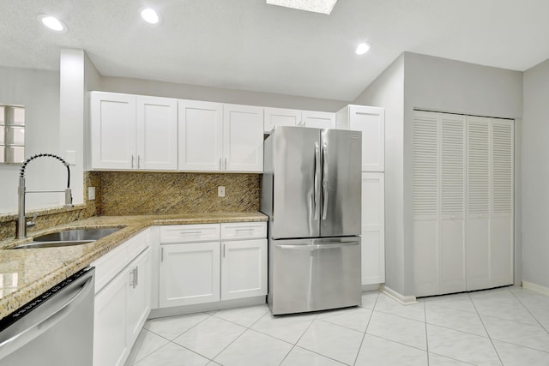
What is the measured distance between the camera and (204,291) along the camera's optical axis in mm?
2373

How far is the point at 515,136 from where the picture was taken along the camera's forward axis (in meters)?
3.06

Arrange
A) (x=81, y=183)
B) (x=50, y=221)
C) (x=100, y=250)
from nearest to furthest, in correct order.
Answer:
(x=100, y=250), (x=50, y=221), (x=81, y=183)

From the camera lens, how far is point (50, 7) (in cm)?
193

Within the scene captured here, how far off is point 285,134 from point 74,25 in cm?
202

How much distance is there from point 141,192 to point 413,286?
323cm

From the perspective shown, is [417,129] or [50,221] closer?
[50,221]

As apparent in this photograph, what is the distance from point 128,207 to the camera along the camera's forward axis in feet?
9.23

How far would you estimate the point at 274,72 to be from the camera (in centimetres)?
289

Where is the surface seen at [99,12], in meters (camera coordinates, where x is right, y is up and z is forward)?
(-1.44, 1.41, 2.03)

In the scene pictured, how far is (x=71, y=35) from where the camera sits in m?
2.18

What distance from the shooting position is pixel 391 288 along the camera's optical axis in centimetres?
278

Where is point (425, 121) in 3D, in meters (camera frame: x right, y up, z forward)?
(1.68, 0.69, 2.75)

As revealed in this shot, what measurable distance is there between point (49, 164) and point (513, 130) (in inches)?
210

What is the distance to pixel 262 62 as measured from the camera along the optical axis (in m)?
2.73

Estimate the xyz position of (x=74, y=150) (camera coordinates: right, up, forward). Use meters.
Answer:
(-1.91, 0.31, 2.35)

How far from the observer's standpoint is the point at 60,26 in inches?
81.5

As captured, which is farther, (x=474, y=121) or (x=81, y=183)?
(x=474, y=121)

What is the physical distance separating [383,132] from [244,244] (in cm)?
203

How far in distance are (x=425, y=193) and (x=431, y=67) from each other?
141 cm

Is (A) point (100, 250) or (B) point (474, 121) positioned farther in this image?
(B) point (474, 121)

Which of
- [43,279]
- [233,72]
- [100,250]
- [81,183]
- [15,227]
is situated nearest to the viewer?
[43,279]

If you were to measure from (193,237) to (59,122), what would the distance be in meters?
1.77
